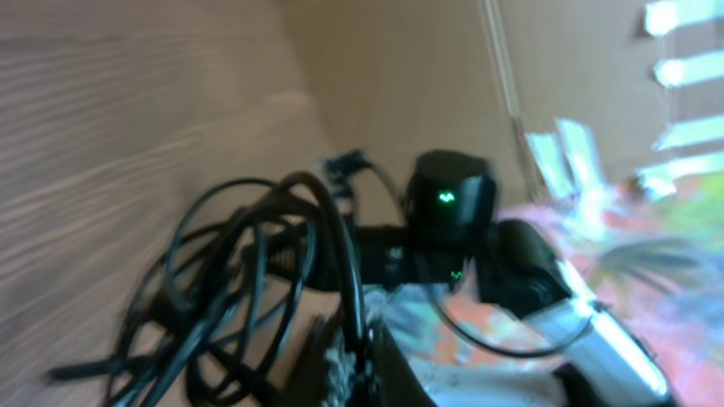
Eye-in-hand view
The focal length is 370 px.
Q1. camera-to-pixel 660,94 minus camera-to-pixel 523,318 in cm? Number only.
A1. 43.1

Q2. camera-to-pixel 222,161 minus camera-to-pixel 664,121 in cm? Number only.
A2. -25.4

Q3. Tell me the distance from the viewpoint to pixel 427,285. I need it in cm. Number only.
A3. 33.0

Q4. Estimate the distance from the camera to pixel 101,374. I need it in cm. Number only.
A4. 30.2

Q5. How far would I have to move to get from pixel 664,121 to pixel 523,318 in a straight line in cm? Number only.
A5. 72.8

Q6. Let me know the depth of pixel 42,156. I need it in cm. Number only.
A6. 30.1

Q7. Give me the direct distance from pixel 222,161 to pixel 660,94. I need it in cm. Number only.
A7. 86.2

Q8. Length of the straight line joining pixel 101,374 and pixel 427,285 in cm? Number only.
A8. 28.5

